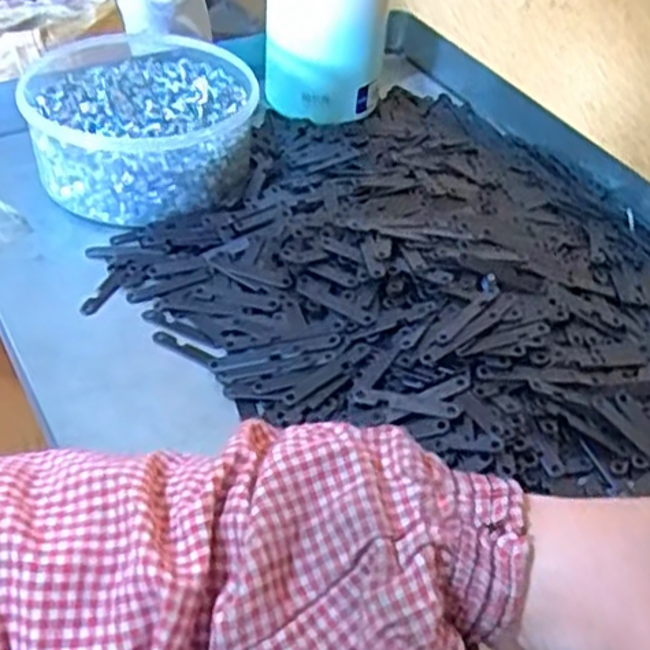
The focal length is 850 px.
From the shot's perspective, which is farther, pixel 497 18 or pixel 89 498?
pixel 497 18

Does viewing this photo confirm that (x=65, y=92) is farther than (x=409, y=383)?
Yes

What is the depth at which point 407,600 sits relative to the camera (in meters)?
0.261

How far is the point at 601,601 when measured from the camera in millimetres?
267

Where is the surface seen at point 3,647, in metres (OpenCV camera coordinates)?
(-0.099, 0.100, 0.275)

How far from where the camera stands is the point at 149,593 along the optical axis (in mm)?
270

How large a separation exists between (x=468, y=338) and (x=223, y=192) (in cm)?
20.5

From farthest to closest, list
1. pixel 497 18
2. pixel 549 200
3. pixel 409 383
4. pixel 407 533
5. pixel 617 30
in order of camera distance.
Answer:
pixel 497 18 > pixel 617 30 > pixel 549 200 > pixel 409 383 > pixel 407 533

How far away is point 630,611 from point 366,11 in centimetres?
45.6

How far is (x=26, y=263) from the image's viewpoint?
521 mm

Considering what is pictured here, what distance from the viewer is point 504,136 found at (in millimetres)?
648

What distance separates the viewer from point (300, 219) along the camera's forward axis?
1.682ft

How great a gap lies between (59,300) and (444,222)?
0.759 ft

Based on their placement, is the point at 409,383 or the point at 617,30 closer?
the point at 409,383

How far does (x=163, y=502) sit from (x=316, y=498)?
53 mm

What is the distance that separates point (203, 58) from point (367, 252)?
0.222m

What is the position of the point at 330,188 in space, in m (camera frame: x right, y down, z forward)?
(0.004, -0.089, 0.549)

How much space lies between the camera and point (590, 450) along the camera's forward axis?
1.369ft

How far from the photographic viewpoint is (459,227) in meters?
0.502

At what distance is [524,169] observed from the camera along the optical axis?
602mm

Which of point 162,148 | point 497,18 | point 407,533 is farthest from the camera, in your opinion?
point 497,18

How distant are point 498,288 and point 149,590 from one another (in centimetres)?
26.5

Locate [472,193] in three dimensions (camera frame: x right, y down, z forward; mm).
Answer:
(97, -87, 551)
